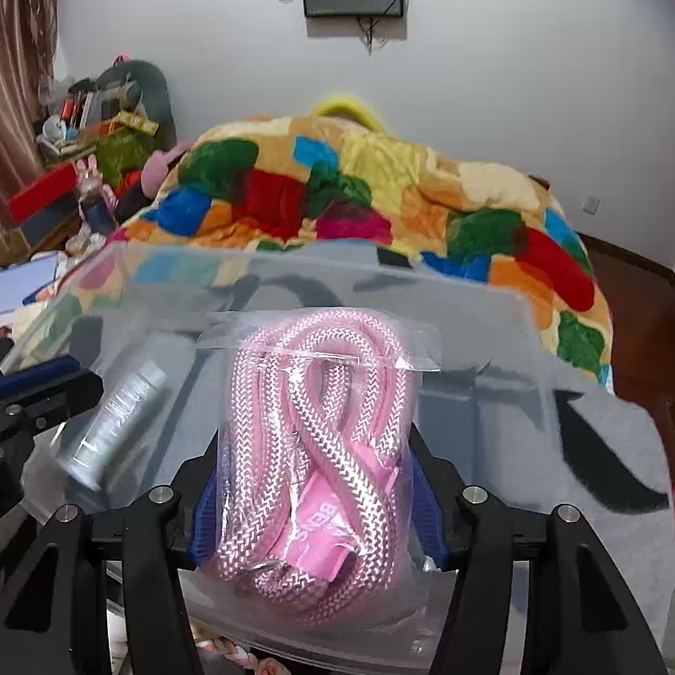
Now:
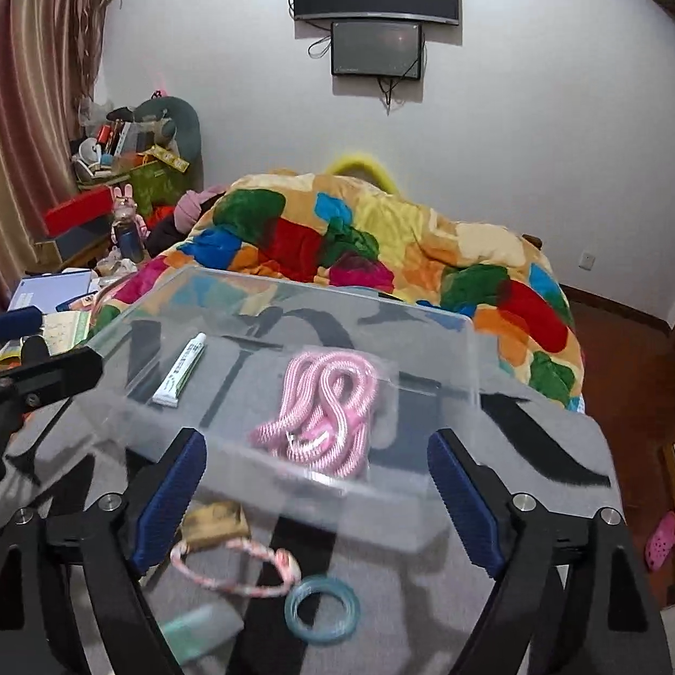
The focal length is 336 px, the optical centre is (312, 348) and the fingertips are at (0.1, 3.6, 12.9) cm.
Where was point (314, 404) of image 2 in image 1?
[293, 446]
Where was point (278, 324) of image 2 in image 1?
[255, 297]
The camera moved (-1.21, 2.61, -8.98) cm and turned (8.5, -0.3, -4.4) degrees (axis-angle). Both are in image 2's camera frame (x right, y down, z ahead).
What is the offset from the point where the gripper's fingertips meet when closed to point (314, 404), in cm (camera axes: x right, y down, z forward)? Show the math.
Same point in image 1: (293, 446)
Lens distortion: small
Corrected for the turn = (293, 446) rotated by (-8.5, 0.3, 4.4) degrees = (284, 501)
Parallax in y = 501 - 404 = 97 px
Pixels from centre = 501 - 348 = 153 px
Depth = (focal length · move down - pixels from centre · move ahead) / parallax = (336 · 2.61 - 153 · (-8.98)) / 97 = (876.96 - (-1373.94)) / 97 = 2250.9 / 97 = 23.2 cm
Right of the camera = (x - centre x) · depth / focal length = (314 - 312) · 23.2 / 336 = 0.1 cm
Down from the camera = (y - centre y) · depth / focal length = (404 - 348) · 23.2 / 336 = 3.9 cm
Offset = (right, down, depth) - fingertips = (0.1, 3.9, 23.2) - (0.1, 3.6, 12.9) = (0.0, 0.3, 10.3) cm
Is that point where the fingertips would close? no
